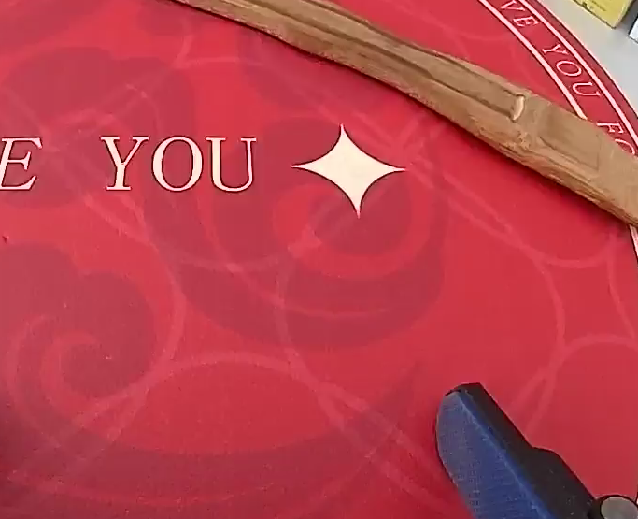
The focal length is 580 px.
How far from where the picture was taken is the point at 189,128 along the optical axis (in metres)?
0.15

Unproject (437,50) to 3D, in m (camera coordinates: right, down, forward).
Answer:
(0.040, -0.066, 0.175)

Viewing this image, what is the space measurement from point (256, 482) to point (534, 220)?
0.340 feet

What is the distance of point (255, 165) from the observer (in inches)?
5.85

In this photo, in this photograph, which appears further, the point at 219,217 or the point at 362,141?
the point at 362,141

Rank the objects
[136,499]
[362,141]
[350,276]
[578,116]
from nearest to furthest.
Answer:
[136,499] < [350,276] < [362,141] < [578,116]

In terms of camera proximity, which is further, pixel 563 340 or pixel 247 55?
pixel 247 55

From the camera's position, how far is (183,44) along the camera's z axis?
0.555 ft

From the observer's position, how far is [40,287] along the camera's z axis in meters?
0.12

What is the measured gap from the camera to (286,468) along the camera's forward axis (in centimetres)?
11.2

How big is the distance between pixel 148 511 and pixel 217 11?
0.15 m

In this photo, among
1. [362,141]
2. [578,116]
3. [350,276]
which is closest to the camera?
[350,276]

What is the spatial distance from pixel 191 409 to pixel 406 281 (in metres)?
0.06

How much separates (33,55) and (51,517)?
137 millimetres

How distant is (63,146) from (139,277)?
46 mm

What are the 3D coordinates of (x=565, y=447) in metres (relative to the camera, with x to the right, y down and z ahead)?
(0.061, 0.045, 0.125)

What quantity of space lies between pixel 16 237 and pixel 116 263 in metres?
0.03

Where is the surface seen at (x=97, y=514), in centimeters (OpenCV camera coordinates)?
(-4.1, 5.1, 9.9)

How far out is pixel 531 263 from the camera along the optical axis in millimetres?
150

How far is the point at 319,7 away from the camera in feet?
0.58

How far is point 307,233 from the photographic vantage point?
0.462ft

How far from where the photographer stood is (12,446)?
0.10 metres

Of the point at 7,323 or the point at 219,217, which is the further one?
the point at 219,217
